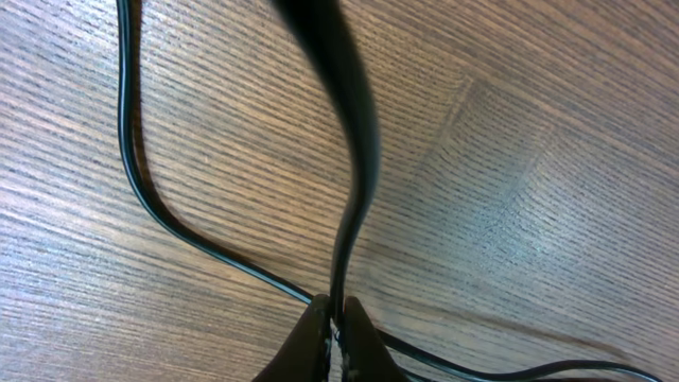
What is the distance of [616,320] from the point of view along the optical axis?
0.15 m

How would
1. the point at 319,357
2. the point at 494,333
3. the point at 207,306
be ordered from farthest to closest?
the point at 494,333
the point at 207,306
the point at 319,357

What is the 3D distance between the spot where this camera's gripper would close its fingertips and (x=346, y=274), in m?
0.03

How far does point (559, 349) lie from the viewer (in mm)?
153

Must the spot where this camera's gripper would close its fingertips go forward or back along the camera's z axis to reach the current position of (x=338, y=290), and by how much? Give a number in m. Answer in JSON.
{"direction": "forward", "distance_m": 0.030}

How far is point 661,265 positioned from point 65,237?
23.0 cm

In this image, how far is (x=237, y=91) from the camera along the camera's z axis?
0.10 meters

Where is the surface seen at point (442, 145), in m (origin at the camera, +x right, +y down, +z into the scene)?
(0.035, -0.016, 0.117)

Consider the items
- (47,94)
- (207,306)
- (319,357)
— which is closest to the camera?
(319,357)

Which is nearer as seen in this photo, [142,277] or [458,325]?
[142,277]

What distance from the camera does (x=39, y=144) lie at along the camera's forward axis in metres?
0.10

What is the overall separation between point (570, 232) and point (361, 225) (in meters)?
0.09

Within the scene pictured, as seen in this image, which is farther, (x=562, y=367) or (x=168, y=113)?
(x=562, y=367)

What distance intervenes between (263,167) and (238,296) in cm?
4.7

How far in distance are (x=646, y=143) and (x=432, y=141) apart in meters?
0.09

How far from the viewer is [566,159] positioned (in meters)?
0.13

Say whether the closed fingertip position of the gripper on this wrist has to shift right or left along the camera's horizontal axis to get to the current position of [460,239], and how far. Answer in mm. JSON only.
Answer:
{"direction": "right", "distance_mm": 46}

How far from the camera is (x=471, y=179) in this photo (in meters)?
0.12

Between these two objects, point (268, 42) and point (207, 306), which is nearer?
point (268, 42)

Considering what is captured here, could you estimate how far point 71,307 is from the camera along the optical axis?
112 mm

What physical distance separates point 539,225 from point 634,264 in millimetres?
54

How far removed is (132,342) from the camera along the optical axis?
0.390 ft

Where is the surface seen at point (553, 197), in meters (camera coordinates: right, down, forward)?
(0.081, 0.002, 0.130)

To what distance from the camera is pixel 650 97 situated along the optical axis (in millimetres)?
124

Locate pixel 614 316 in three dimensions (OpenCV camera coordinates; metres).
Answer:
(0.123, 0.056, 0.152)

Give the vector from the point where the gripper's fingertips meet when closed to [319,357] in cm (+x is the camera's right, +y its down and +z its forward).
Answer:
(-0.3, -0.2, -2.9)

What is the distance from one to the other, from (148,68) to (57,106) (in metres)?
0.03
